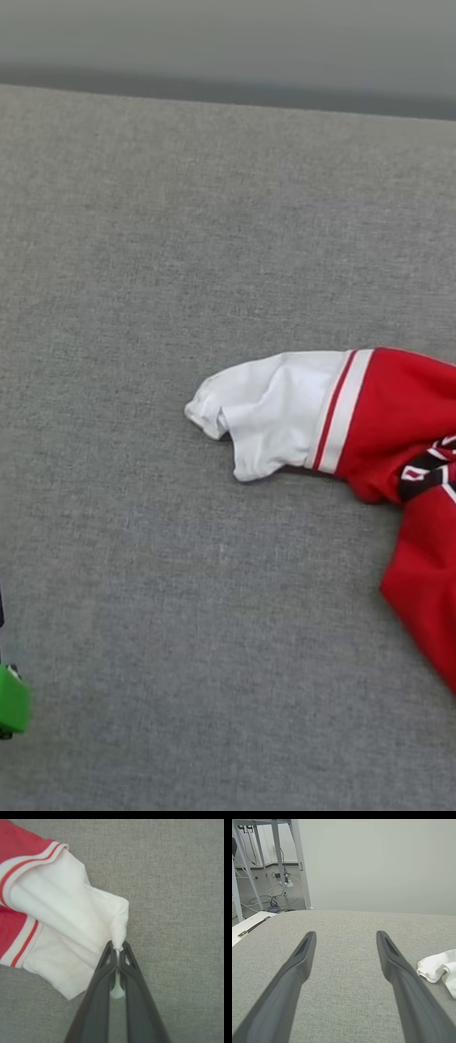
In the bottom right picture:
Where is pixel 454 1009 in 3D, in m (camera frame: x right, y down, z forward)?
(0.144, 0.103, 0.199)

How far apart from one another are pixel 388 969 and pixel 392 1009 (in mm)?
149

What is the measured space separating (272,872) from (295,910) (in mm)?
1545

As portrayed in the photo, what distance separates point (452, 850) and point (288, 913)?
0.609 m

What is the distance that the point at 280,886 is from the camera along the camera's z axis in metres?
1.929

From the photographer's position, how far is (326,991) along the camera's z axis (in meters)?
0.227

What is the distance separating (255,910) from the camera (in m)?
1.313

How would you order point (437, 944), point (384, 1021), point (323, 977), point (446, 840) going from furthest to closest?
point (446, 840) > point (437, 944) > point (323, 977) > point (384, 1021)

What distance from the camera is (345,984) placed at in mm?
235

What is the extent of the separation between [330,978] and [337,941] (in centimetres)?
9.2

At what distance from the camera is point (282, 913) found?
0.483 metres

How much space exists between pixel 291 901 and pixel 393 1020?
4.850ft

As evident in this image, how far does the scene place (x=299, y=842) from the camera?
1.949 feet

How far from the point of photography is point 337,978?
0.807 feet

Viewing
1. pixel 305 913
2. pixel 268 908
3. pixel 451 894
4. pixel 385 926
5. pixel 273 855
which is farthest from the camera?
pixel 273 855

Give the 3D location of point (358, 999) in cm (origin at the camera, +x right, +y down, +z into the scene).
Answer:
(2.1, 9.7, 21.6)

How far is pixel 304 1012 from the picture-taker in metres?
0.205

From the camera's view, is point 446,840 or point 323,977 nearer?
point 323,977

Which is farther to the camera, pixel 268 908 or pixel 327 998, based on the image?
pixel 268 908

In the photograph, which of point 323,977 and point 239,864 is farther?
point 239,864

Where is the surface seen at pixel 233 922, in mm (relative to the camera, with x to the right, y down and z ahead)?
(-871, -67, 1152)

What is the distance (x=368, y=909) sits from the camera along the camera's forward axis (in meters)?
0.709

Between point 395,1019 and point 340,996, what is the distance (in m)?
0.076
